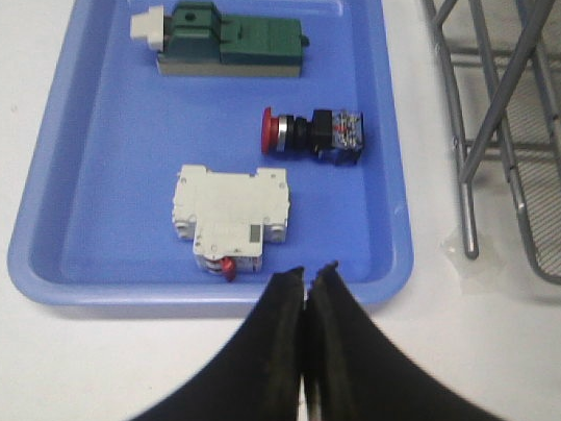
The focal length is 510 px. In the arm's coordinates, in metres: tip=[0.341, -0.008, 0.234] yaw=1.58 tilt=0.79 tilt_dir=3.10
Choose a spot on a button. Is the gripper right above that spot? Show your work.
Button: at (313, 132)
Where the gripper would land: (270, 394)
Error right in the picture ≈ 0.023 m
Error up in the picture ≈ 0.179 m
Picture right, in the arm's axes = (cos(yaw), sin(yaw)) = (cos(1.58), sin(1.58)) = (-0.009, 1.000)
Picture up, in the arm's axes = (-sin(yaw), cos(yaw)) = (-1.000, -0.009)
Move = error right * picture right + error up * picture up = 0.023 * (-0.009, 1.000) + 0.179 * (-1.000, -0.009) = (-0.179, 0.021) m
New position = tip + move = (0.341, -0.008) + (-0.179, 0.021) = (0.162, 0.013) m
Distance to move = sqrt((-0.179)^2 + 0.021^2) = 0.180 m
Lined up (within 0.02 m)? 0.180 >= 0.02, so no
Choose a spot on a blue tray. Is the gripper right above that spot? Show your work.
Blue tray: at (95, 148)
Where the gripper would land: (270, 394)
Error right in the picture ≈ -0.136 m
Error up in the picture ≈ 0.165 m
Picture right, in the arm's axes = (cos(yaw), sin(yaw)) = (cos(1.58), sin(1.58)) = (-0.009, 1.000)
Picture up, in the arm's axes = (-sin(yaw), cos(yaw)) = (-1.000, -0.009)
Move = error right * picture right + error up * picture up = -0.136 * (-0.009, 1.000) + 0.165 * (-1.000, -0.009) = (-0.164, -0.137) m
New position = tip + move = (0.341, -0.008) + (-0.164, -0.137) = (0.177, -0.145) m
Distance to move = sqrt((-0.164)^2 + (-0.137)^2) = 0.214 m
Lined up (within 0.02 m)? 0.214 >= 0.02, so no
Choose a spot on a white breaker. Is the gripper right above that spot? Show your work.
White breaker: at (234, 220)
Where the gripper would land: (270, 394)
Error right in the picture ≈ -0.029 m
Error up in the picture ≈ 0.102 m
Picture right, in the arm's axes = (cos(yaw), sin(yaw)) = (cos(1.58), sin(1.58)) = (-0.009, 1.000)
Picture up, in the arm's axes = (-sin(yaw), cos(yaw)) = (-1.000, -0.009)
Move = error right * picture right + error up * picture up = -0.029 * (-0.009, 1.000) + 0.102 * (-1.000, -0.009) = (-0.102, -0.030) m
New position = tip + move = (0.341, -0.008) + (-0.102, -0.030) = (0.239, -0.038) m
Distance to move = sqrt((-0.102)^2 + (-0.030)^2) = 0.106 m
Lined up (within 0.02 m)? 0.106 >= 0.02, so no
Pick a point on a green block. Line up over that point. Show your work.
Green block: at (234, 38)
Where the gripper would land: (270, 394)
Error right in the picture ≈ -0.042 m
Error up in the picture ≈ 0.262 m
Picture right, in the arm's axes = (cos(yaw), sin(yaw)) = (cos(1.58), sin(1.58)) = (-0.009, 1.000)
Picture up, in the arm's axes = (-sin(yaw), cos(yaw)) = (-1.000, -0.009)
Move = error right * picture right + error up * picture up = -0.042 * (-0.009, 1.000) + 0.262 * (-1.000, -0.009) = (-0.262, -0.044) m
New position = tip + move = (0.341, -0.008) + (-0.262, -0.044) = (0.079, -0.052) m
Distance to move = sqrt((-0.262)^2 + (-0.044)^2) = 0.266 m
Lined up to begin with (within 0.02 m)? 0.266 >= 0.02, so no
